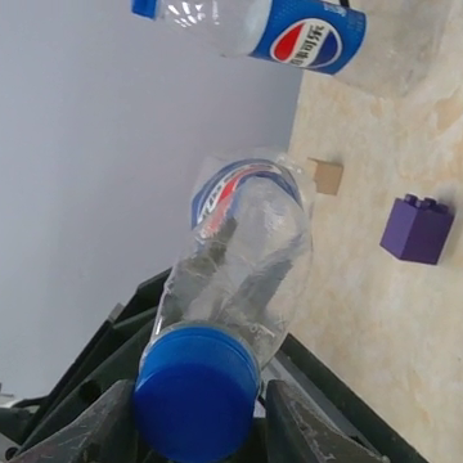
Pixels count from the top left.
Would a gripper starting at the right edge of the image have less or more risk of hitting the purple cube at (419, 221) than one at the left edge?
more
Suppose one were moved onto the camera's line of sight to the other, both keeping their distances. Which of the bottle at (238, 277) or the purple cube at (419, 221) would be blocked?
the purple cube
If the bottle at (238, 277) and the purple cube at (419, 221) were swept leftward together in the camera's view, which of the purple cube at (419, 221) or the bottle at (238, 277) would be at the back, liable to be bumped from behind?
the purple cube
